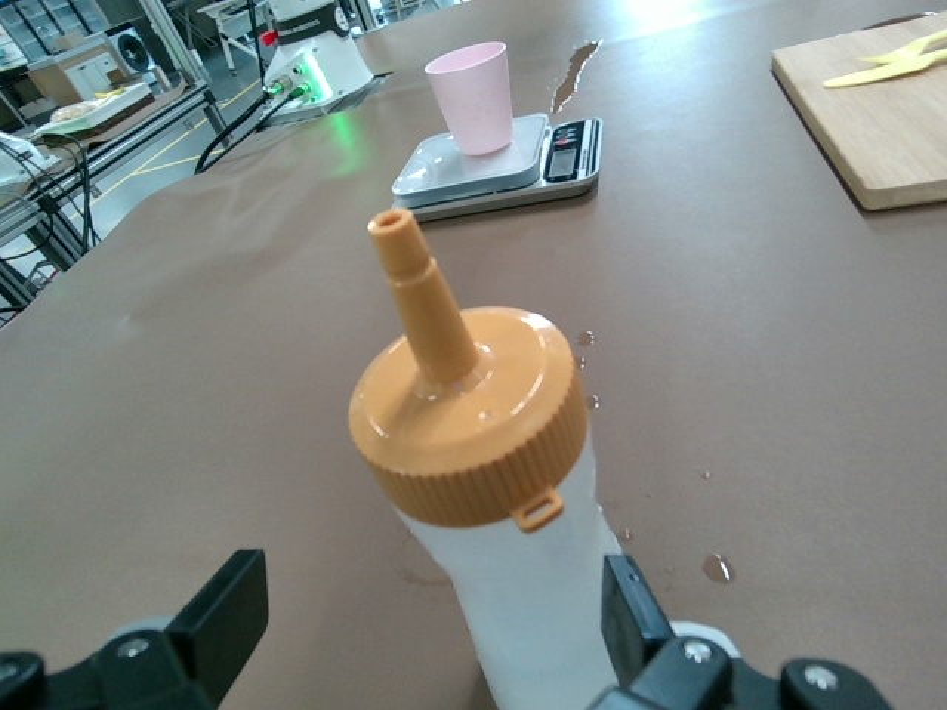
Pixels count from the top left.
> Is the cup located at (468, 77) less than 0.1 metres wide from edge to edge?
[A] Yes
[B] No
A
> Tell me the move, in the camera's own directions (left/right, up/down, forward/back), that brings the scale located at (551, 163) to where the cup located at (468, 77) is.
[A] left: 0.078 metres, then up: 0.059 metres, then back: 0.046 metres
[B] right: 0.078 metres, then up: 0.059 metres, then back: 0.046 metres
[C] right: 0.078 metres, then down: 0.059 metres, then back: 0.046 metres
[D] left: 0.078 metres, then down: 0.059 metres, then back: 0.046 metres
A
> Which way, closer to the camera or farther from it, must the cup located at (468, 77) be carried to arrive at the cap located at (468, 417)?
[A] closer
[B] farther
A
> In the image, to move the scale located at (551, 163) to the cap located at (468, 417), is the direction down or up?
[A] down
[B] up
A
